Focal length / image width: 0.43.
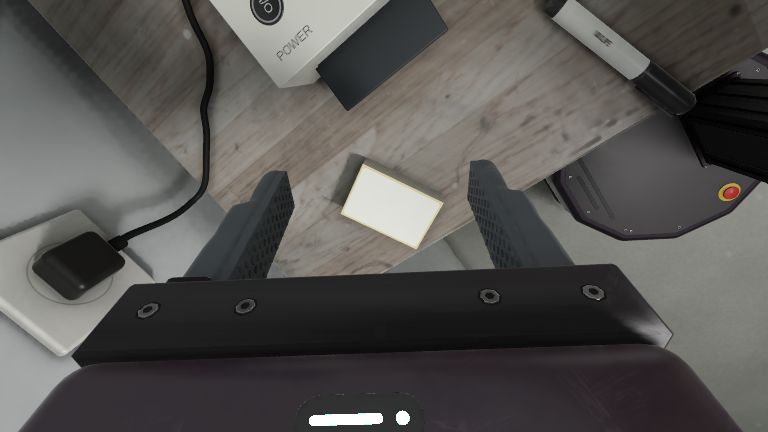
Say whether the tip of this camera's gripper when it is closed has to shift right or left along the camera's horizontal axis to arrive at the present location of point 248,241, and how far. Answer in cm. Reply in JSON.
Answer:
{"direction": "left", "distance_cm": 4.2}

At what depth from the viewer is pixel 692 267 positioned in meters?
1.239

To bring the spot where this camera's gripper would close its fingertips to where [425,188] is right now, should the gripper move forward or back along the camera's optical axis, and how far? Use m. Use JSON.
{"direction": "forward", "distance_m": 0.159}

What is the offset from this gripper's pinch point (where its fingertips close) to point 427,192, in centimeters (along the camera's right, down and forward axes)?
(4.2, -0.6, 15.1)

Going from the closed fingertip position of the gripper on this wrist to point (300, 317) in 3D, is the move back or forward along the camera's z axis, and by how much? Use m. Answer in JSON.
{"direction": "back", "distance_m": 0.094}

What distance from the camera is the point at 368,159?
32.2 centimetres

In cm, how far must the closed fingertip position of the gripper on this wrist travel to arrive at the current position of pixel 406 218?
15.9

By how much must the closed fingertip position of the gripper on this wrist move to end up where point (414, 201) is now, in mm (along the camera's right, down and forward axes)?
(30, 2, 149)

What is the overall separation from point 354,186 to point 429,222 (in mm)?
76

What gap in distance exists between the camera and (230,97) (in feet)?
1.048

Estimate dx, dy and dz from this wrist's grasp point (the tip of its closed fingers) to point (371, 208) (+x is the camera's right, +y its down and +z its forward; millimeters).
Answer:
(-9, 8, 157)

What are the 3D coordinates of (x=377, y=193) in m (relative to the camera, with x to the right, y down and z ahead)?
(-0.006, -0.020, 0.314)

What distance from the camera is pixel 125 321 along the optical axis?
0.071 m

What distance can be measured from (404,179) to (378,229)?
5.3 cm

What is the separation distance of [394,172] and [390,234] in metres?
0.058

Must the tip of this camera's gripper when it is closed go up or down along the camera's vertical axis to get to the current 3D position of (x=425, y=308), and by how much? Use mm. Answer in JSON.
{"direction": "down", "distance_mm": 33}

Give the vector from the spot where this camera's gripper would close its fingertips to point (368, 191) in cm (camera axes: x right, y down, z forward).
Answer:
(-1.2, -0.7, 15.1)

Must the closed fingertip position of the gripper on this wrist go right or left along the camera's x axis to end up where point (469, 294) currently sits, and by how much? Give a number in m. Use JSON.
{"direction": "right", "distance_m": 0.020}

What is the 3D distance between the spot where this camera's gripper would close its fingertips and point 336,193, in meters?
0.187

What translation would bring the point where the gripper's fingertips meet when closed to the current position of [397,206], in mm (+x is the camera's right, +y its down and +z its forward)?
(15, 6, 153)
